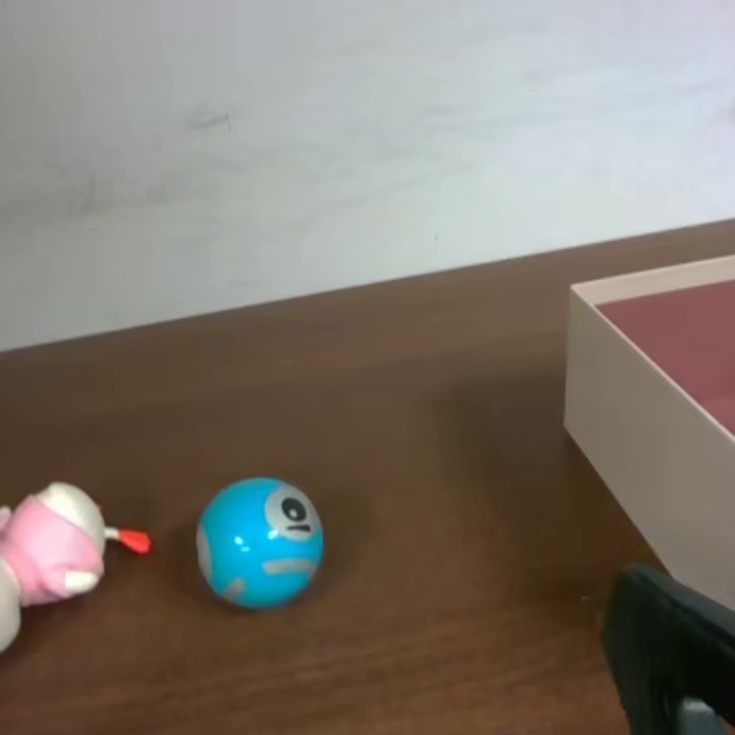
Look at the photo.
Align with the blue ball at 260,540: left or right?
left

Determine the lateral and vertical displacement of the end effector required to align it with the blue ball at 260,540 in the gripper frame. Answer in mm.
left: 15 millimetres, then down: 120 millimetres

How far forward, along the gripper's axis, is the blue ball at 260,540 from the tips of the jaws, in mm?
around 154 millimetres

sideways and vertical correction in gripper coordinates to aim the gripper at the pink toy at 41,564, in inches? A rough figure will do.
left: 5 inches, then down: 6 inches

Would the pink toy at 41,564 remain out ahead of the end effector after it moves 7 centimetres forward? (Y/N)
Y

